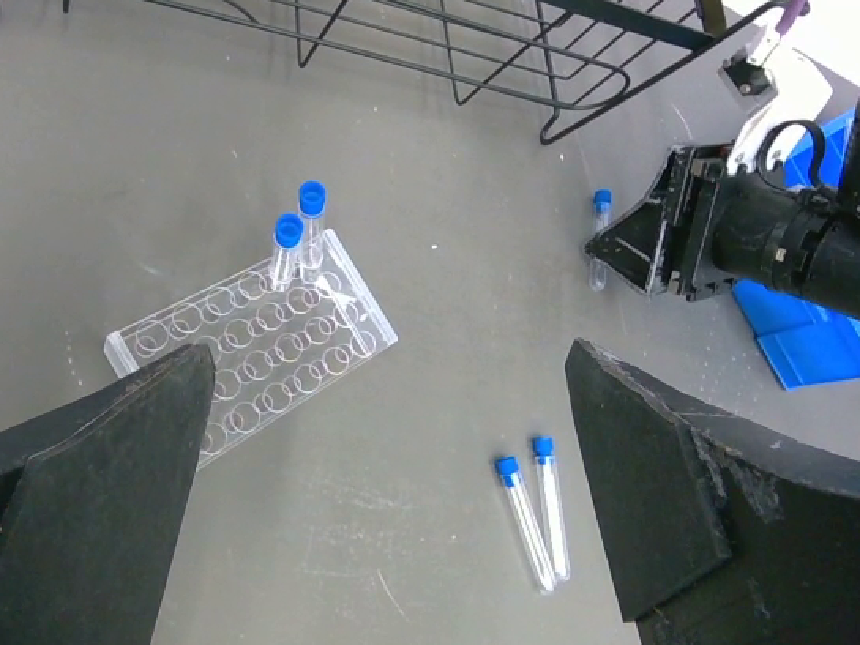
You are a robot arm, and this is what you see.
In this image, the small vial at column 289, row 226 sits on the gripper's left.
The left/right displacement of the rack at column 590, row 8 relative to the tool tip is 109 millimeters right.
The lateral move that lines the hand up with the blue-capped test tube at column 507, row 467 is 75 millimeters right.
